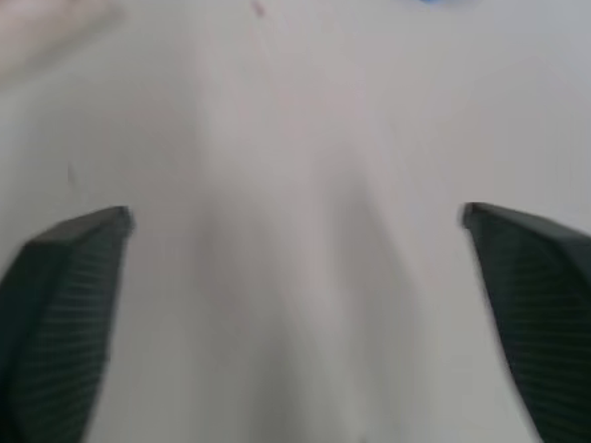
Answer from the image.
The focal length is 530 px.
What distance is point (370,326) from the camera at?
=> 13.7 centimetres
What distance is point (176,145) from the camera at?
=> 16.0 centimetres
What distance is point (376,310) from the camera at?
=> 14.0 centimetres
